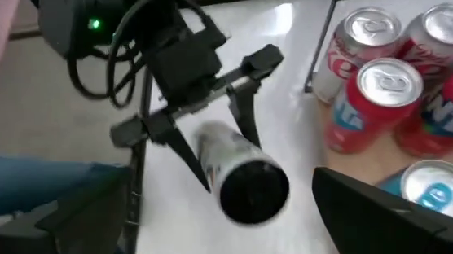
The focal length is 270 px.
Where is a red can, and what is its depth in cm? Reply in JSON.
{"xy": [378, 97], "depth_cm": 24.0}
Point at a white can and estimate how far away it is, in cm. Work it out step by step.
Location: (248, 181)
Endpoints: (211, 188), (264, 153)
Apparent size = sqrt((264 - 211)**2 + (188 - 153)**2) = 64 px
Actual size ~ 4.8 cm
Distance = focal length * actual size / apparent size = 270 * 4.8 / 64 = 20.2 cm
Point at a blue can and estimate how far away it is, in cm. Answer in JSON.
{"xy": [425, 183], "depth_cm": 19.8}
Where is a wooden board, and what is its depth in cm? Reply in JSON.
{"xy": [369, 166], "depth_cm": 33.0}
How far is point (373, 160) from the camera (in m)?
0.331
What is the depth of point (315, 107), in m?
0.419
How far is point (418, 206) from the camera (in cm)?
7.8
